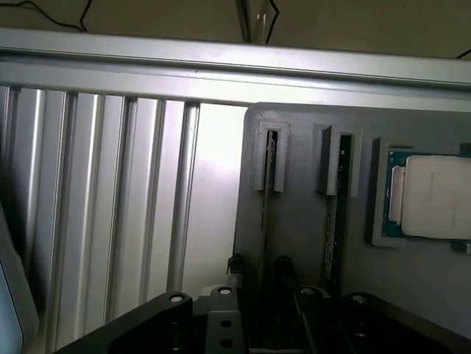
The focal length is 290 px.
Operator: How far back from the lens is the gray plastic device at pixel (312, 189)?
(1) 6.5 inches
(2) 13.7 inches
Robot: 1
